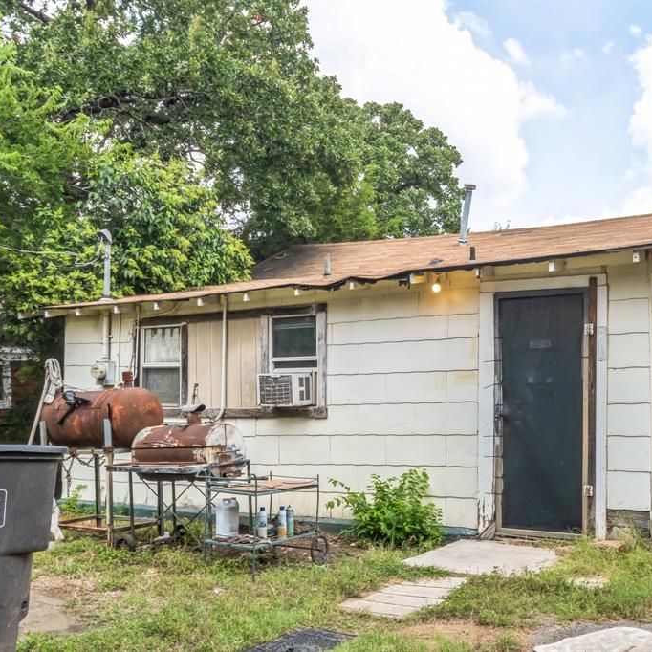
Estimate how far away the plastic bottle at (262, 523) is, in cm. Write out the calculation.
Edges: (262, 506), (262, 539)
Actual span ≈ 26.1 cm
Span in the image = 539 − 506 = 33 px
Focal length ≈ 750 px
Depth = focal length × actual span / span in the image = 750 × 26.1 / 33 = 593.2 cm
